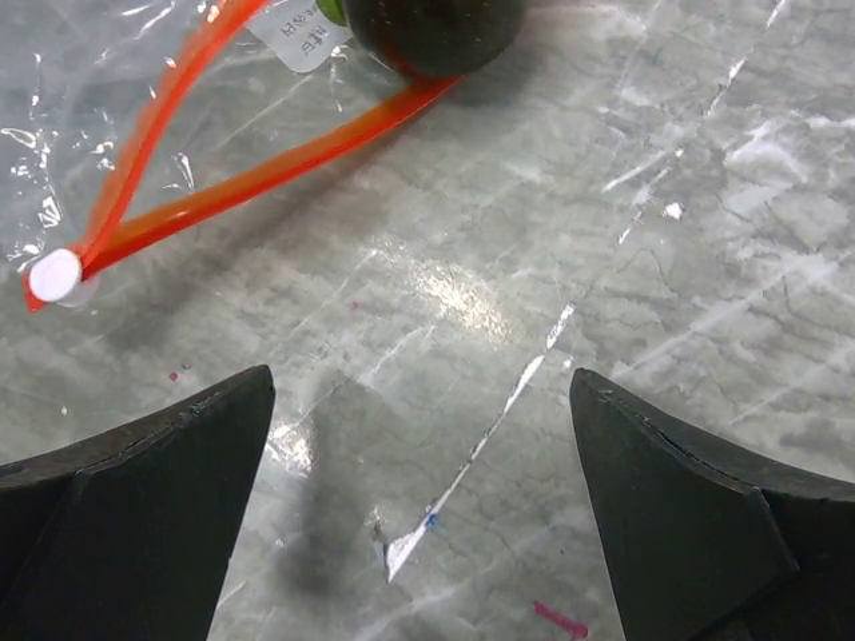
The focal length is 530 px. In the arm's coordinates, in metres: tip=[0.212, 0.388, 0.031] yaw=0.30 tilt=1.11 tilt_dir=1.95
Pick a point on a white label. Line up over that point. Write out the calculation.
White label: at (291, 27)
Going straight down, the gripper lands at: (431, 389)
Error right in the image ~ -0.055 m
Error up in the image ~ 0.140 m
Image right, in the arm's axes = (cos(yaw), sin(yaw)) = (cos(0.30), sin(0.30)) = (0.955, 0.296)
Image up, in the arm's axes = (-sin(yaw), cos(yaw)) = (-0.296, 0.955)
Move = error right * image right + error up * image up = -0.055 * (0.955, 0.296) + 0.140 * (-0.296, 0.955) = (-0.094, 0.117) m
Goal = tip + move = (0.212, 0.388) + (-0.094, 0.117) = (0.118, 0.505) m
Length of the move = sqrt((-0.094)**2 + 0.117**2) = 0.150 m
Lined up before the move (within 0.02 m)? 0.150 >= 0.02, so no
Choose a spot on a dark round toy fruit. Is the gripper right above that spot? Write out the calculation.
Dark round toy fruit: at (434, 39)
Going straight down, the gripper lands at: (431, 389)
Error right in the image ~ 0.006 m
Error up in the image ~ 0.099 m
Image right, in the arm's axes = (cos(yaw), sin(yaw)) = (cos(0.30), sin(0.30)) = (0.955, 0.296)
Image up, in the arm's axes = (-sin(yaw), cos(yaw)) = (-0.296, 0.955)
Move = error right * image right + error up * image up = 0.006 * (0.955, 0.296) + 0.099 * (-0.296, 0.955) = (-0.024, 0.096) m
Goal = tip + move = (0.212, 0.388) + (-0.024, 0.096) = (0.188, 0.484) m
Length of the move = sqrt((-0.024)**2 + 0.096**2) = 0.099 m
Lined up (within 0.02 m)? 0.099 >= 0.02, so no
